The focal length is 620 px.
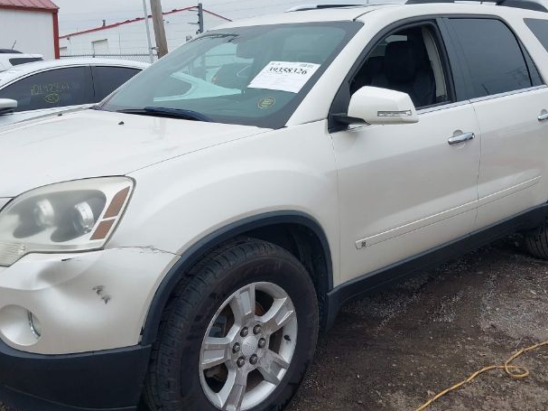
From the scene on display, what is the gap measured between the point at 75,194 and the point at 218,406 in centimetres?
99

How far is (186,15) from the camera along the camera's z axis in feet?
108

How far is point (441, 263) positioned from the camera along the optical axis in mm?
3568

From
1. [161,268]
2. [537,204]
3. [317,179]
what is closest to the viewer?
[161,268]

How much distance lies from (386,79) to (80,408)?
2.40 meters

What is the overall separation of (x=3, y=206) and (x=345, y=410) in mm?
1725

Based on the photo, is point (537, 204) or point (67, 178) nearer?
point (67, 178)

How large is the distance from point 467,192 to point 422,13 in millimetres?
1027

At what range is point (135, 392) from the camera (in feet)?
7.23

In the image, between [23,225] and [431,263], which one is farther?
[431,263]

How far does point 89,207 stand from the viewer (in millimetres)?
2121

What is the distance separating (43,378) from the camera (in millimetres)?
2087

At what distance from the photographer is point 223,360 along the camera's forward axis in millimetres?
2422

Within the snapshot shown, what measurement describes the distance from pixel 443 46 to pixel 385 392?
75.4 inches

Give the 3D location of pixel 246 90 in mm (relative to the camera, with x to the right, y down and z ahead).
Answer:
(-139, -566, 3044)

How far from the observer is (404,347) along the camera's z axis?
3456 millimetres

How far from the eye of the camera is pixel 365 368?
3.20 metres

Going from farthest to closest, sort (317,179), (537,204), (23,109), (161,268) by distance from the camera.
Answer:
(23,109) → (537,204) → (317,179) → (161,268)

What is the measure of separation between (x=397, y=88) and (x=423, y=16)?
1.34ft

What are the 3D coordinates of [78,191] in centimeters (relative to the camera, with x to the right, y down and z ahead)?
(-69, -5, 216)

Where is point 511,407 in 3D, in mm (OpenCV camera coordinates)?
(1089, 928, 2901)

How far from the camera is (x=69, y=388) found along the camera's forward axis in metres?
2.12

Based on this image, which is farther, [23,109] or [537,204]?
[23,109]
